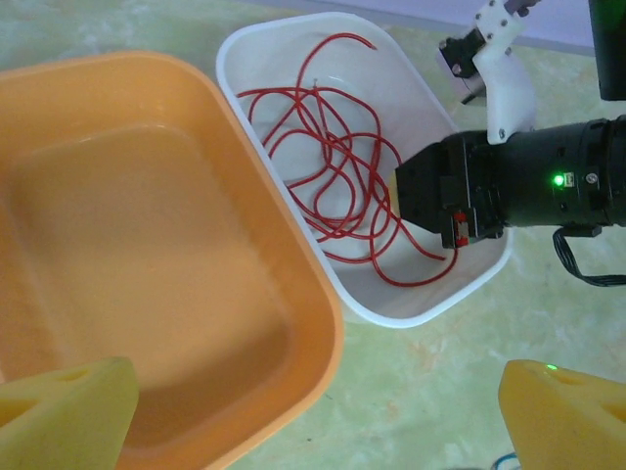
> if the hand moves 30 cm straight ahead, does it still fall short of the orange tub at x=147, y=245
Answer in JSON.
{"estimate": false}
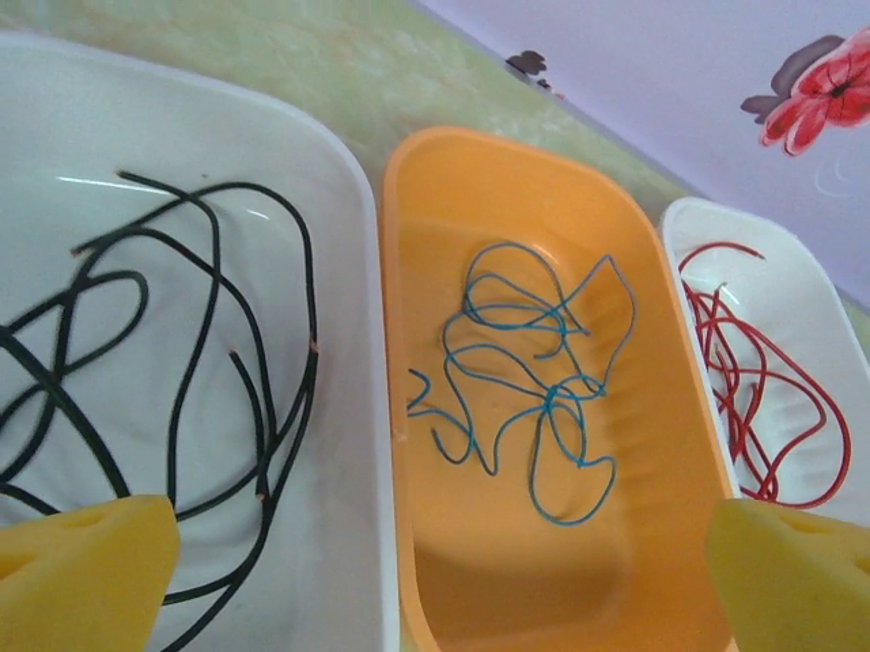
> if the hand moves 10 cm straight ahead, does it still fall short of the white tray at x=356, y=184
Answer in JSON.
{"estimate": true}
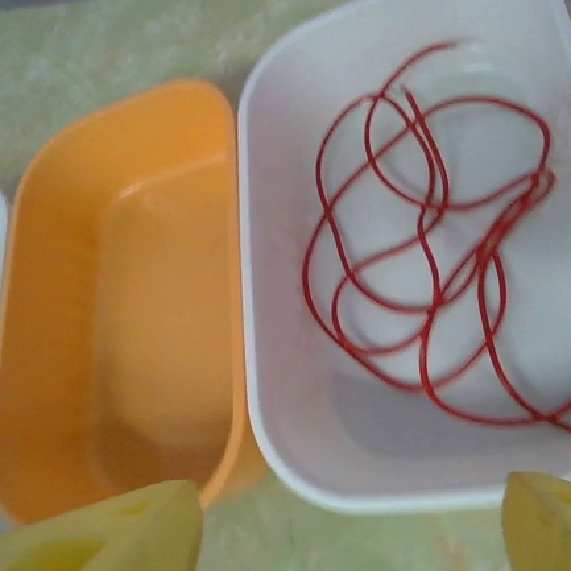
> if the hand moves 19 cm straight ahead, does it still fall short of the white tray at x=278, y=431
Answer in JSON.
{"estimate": false}
